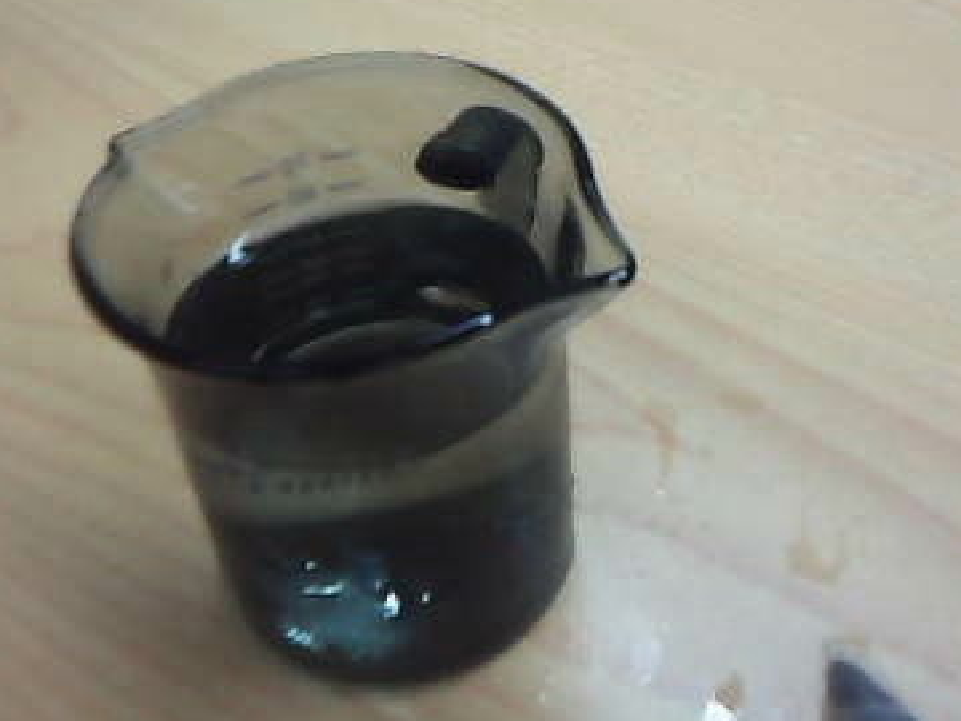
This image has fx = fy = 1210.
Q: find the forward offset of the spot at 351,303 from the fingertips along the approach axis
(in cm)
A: 7.0
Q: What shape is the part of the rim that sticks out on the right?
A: A pointed spout
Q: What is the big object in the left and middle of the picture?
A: A tinted see-through measuring cup
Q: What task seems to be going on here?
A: It looks like something is being done with a container of dark liquid on a table, perhaps pouring or picking it up.
